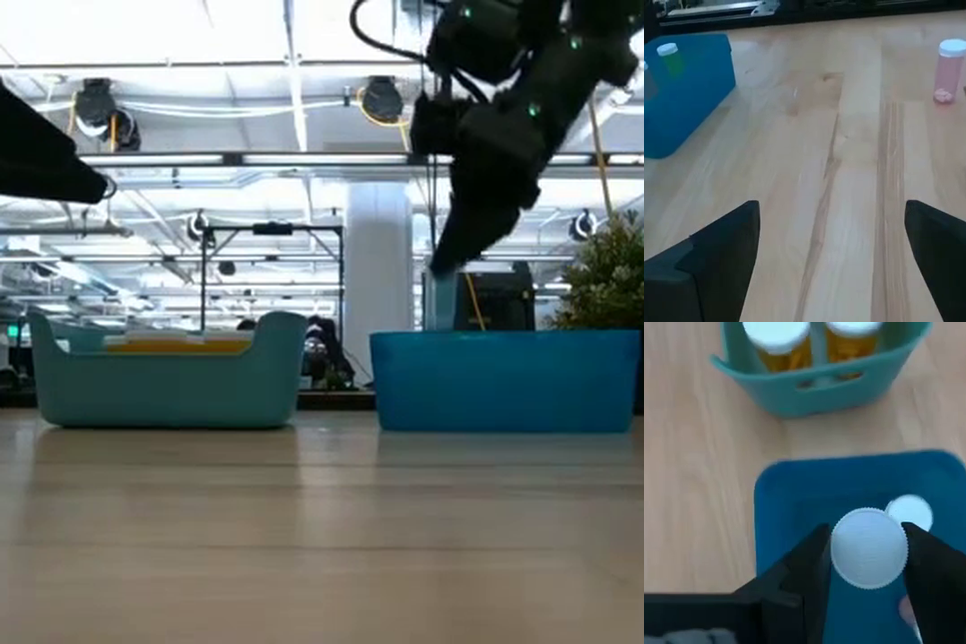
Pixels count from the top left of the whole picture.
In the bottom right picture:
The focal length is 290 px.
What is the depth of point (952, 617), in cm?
6.6
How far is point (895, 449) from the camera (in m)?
0.242
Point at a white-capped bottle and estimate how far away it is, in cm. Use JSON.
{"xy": [869, 548], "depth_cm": 9.3}
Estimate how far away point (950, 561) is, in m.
0.072
